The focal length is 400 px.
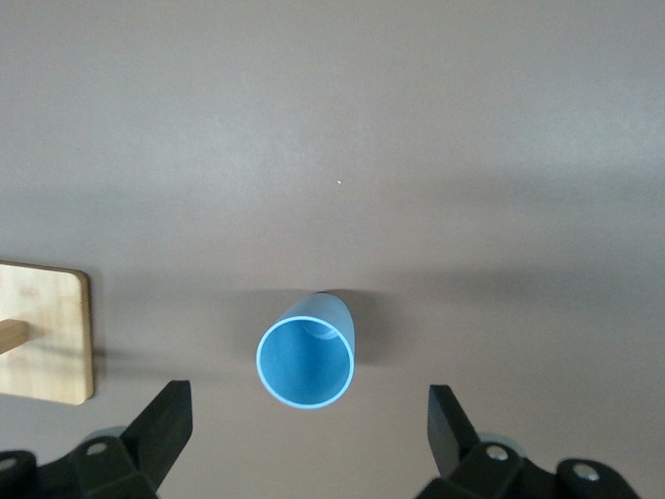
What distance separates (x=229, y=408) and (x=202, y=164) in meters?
0.271

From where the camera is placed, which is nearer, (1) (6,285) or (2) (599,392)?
(2) (599,392)

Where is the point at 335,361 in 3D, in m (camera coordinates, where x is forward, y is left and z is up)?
(0.384, 0.001, -0.102)

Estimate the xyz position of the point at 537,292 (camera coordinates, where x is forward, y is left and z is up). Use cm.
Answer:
(39.2, -19.7, -3.8)

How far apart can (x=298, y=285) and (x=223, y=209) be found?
109 millimetres

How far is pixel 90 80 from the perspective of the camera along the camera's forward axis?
399 millimetres

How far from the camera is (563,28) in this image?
1.128 ft

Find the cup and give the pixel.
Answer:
(307, 360)

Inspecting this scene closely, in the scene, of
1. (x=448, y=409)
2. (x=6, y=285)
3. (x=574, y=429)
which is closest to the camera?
(x=448, y=409)

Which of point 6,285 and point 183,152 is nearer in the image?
point 183,152

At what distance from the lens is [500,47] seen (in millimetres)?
352

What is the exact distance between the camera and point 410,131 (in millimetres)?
375

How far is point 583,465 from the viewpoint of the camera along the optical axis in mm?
100

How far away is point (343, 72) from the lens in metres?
0.371

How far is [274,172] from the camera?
0.397 m

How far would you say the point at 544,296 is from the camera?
39.2 cm

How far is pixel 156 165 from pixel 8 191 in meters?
0.175

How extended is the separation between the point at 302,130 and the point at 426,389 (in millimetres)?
294
